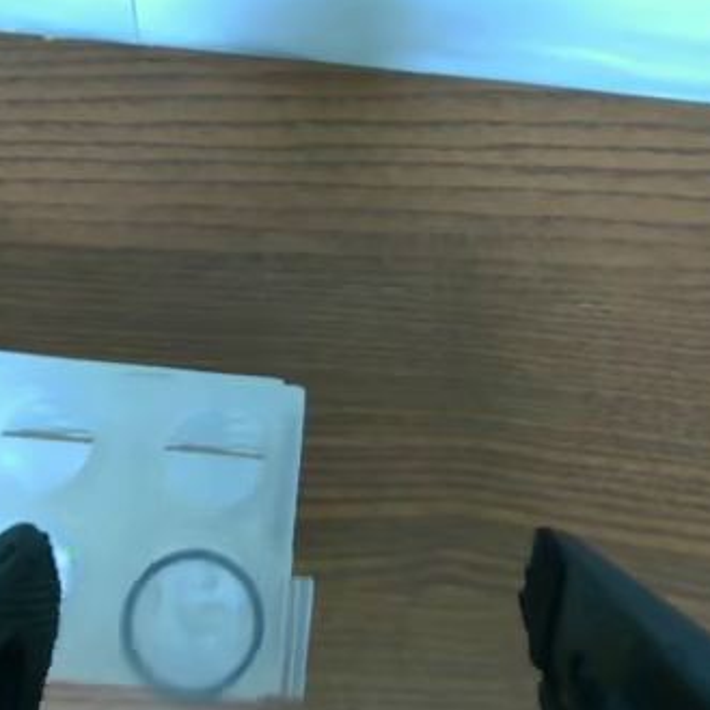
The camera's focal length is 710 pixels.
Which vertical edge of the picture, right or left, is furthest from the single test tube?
right
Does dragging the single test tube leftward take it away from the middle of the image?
yes
